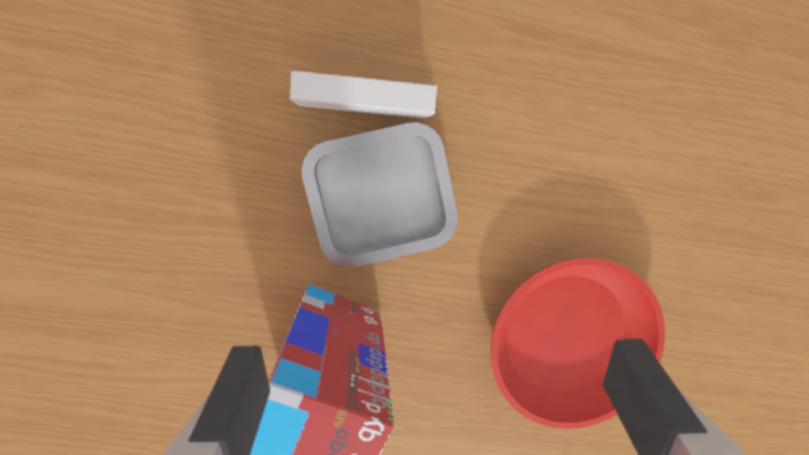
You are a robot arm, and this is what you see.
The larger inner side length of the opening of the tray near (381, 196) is 2.8 in.
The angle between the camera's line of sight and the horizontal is 78°.
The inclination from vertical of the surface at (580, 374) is 90°.
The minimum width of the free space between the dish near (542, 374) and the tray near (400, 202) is 2.2 in.
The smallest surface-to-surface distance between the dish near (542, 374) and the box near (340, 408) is 2.8 in.
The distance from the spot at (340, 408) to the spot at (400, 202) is 5.6 in.
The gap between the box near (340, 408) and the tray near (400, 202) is 1.0 in.
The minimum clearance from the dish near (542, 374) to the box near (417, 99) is 4.7 in.
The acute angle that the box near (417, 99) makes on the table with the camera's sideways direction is 5°.
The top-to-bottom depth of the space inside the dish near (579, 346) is 0.7 in.
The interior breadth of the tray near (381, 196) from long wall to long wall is 2.5 in.
